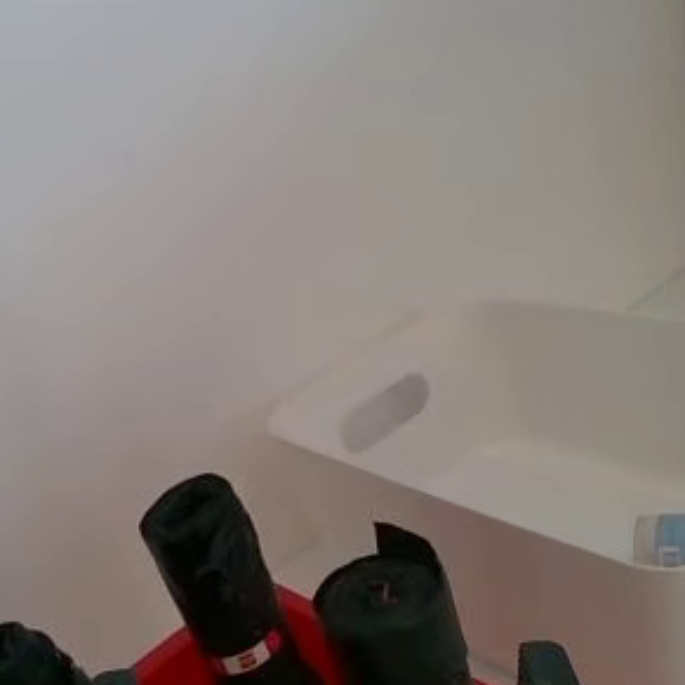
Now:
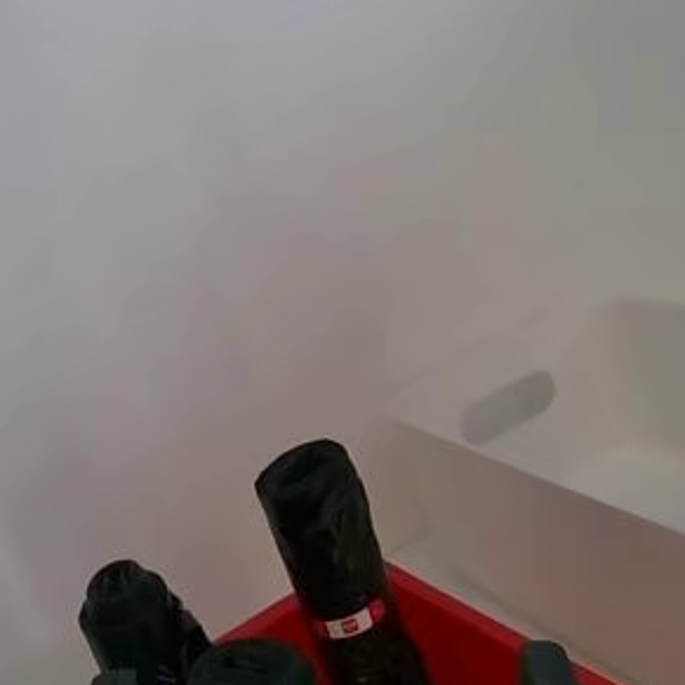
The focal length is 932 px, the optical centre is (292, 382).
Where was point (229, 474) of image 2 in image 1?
[102, 512]
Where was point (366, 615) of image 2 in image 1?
[262, 648]
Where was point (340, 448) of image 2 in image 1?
[223, 482]
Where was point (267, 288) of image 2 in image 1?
[135, 311]
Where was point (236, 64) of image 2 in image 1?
[87, 82]
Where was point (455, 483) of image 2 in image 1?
[339, 498]
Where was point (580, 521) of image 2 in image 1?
[465, 532]
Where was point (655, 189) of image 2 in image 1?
[510, 186]
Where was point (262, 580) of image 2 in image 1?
[150, 609]
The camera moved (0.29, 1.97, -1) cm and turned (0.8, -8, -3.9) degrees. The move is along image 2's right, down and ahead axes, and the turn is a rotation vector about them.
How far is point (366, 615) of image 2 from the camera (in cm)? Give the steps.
In image 1: (262, 648)
Lens distortion: small
With the camera's turn undone = (262, 648) rotated by (-0.8, 8, 3.9) degrees = (374, 665)
Disparity in y = 665 - 615 = 50 px
Pixels from centre = 665 - 382 = 283 px
Depth = (focal length * move down - pixels from centre * move ahead) / disparity = (932 * 1.97 - 283 * (-1)) / 50 = (1836.04 - (-283)) / 50 = 2119.04 / 50 = 42.4 cm
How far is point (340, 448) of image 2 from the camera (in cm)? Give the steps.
In image 1: (223, 482)
Lens distortion: small
With the camera's turn undone = (223, 482) rotated by (-0.8, 8, 3.9) degrees = (346, 495)
Disparity in y = 495 - 448 = 47 px
Pixels from centre = 495 - 382 = 113 px
Depth = (focal length * move down - pixels from centre * move ahead) / disparity = (932 * 1.97 - 113 * (-1)) / 47 = (1836.04 - (-113)) / 47 = 1949.04 / 47 = 41.5 cm
